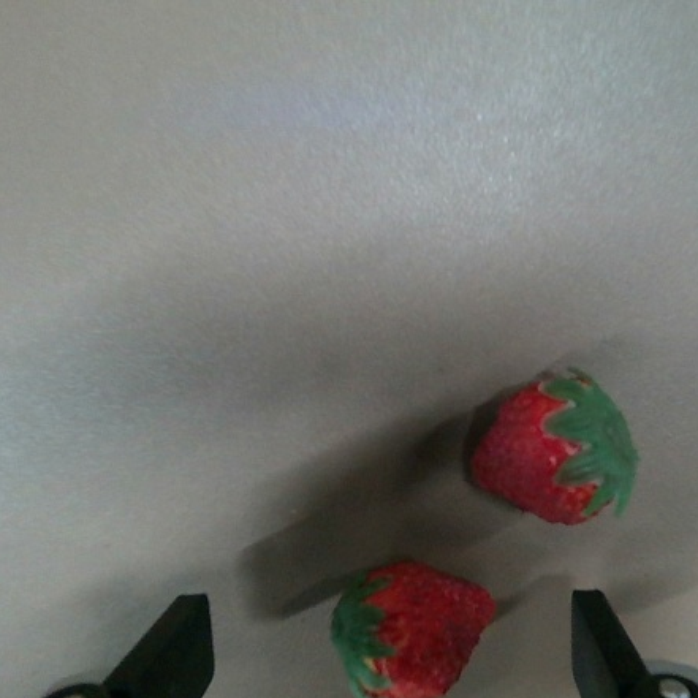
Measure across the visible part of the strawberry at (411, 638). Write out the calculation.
Actual span ≈ 3.3 cm
Edge pixels: (340, 598), (463, 668)
Span in the image = √((463 − 340)² + (668 − 598)²) = 142 px
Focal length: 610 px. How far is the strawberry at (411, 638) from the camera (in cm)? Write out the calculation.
Depth = focal length × actual span / span in the image = 610 × 3.3 / 142 = 14.2 cm
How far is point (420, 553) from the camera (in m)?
0.15
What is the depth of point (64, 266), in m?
0.14
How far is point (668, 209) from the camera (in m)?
0.14
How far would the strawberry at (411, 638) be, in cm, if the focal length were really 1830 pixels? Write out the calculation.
Depth = focal length × actual span / span in the image = 1830 × 3.3 / 142 = 42.5 cm
